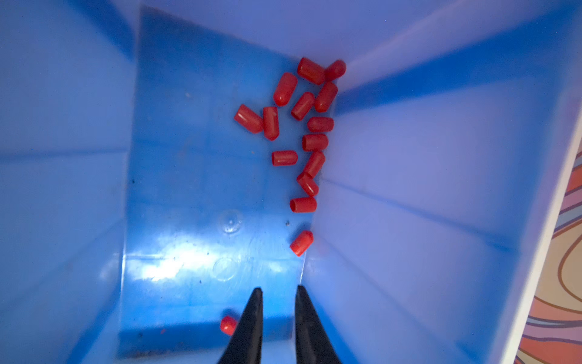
### So how far away from us is point (331,314) in this picture, in inches?
6.1 inches

### Give me the range from the camera to point (358,250). Measure in inches.
5.3 inches

### Do you think point (316,202) or point (189,92) is closer to the camera?
point (189,92)

### the depth at point (329,199), in inches?
6.4 inches

### Say the depth of point (186,163). Measure in inches.
5.4 inches

### How far apart are point (186,163) and point (316,202) in real space, point to point, in inches?
4.1 inches

